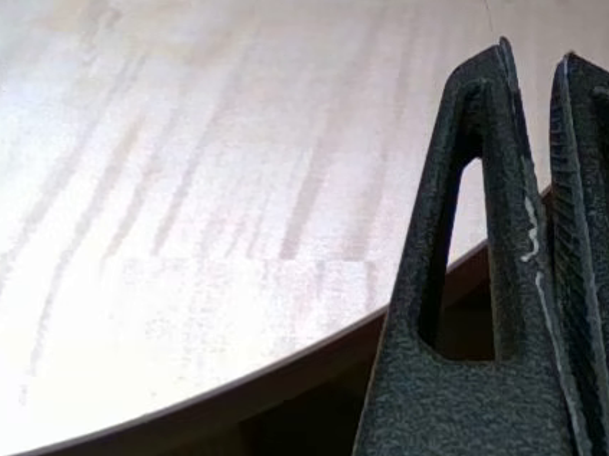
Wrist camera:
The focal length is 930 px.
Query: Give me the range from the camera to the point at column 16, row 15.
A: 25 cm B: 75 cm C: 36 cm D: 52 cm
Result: C: 36 cm
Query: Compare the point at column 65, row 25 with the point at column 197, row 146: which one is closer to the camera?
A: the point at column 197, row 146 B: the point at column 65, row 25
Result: A: the point at column 197, row 146
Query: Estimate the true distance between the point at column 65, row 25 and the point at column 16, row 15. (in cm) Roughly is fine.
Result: 2 cm
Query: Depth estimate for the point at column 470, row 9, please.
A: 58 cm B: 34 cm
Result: B: 34 cm
